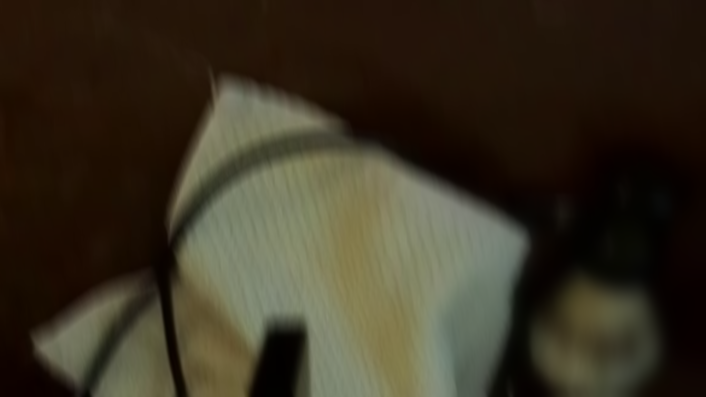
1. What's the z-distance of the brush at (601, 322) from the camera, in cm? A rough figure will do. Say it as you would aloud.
thirty-six centimetres
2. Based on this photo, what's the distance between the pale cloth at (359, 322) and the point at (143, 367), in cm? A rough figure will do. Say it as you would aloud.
twelve centimetres
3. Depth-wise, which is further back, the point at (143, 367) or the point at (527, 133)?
the point at (143, 367)
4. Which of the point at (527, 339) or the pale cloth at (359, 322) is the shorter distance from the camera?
the pale cloth at (359, 322)
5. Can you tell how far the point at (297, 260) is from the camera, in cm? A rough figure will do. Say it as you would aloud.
thirty-four centimetres
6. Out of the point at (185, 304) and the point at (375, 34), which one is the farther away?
the point at (185, 304)
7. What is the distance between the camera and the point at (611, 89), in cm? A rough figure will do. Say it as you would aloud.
thirty-four centimetres
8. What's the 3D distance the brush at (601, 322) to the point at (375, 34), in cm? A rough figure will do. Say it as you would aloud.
fifteen centimetres
